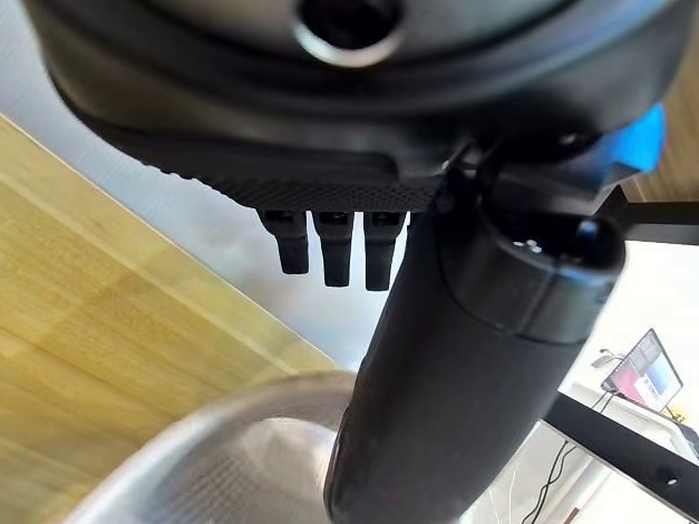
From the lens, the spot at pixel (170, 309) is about 206mm away.
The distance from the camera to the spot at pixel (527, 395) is 61mm.
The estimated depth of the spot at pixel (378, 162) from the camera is 57mm.
